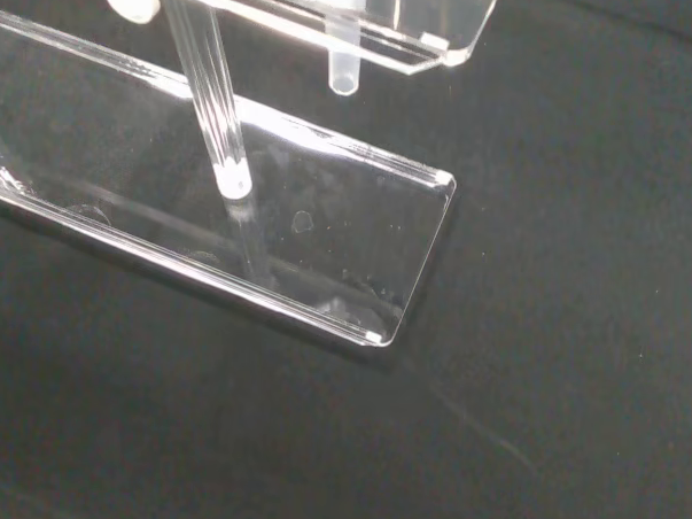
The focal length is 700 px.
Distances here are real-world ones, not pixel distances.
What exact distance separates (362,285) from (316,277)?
22mm

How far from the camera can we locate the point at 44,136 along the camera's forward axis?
1.166 ft

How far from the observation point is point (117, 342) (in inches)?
12.32

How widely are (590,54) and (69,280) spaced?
29.5cm

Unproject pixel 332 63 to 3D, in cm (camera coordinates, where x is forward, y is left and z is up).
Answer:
(22.7, 0.4, 6.3)

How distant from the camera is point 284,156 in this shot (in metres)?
0.353

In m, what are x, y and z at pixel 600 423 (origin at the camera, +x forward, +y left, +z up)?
(0.303, -0.110, -0.071)

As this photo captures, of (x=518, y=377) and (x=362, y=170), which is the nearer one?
(x=518, y=377)

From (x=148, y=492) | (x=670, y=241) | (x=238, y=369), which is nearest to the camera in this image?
(x=148, y=492)

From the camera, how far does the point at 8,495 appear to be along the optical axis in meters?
0.286

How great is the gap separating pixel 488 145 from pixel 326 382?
0.150 meters

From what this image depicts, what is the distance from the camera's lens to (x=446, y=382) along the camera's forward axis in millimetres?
309

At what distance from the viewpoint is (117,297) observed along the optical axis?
12.66 inches

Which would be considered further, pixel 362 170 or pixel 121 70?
pixel 121 70

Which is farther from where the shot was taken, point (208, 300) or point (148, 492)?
point (208, 300)

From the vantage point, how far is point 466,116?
14.48 inches

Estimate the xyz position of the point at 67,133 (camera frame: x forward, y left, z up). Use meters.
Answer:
(0.356, 0.140, 0.063)

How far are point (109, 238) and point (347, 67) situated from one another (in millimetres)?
162

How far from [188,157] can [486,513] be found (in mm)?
215

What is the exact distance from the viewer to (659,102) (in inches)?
14.74

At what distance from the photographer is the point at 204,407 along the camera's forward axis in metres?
0.302

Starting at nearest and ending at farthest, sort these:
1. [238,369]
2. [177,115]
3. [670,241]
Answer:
[238,369]
[670,241]
[177,115]

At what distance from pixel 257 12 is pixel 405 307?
18.3 cm
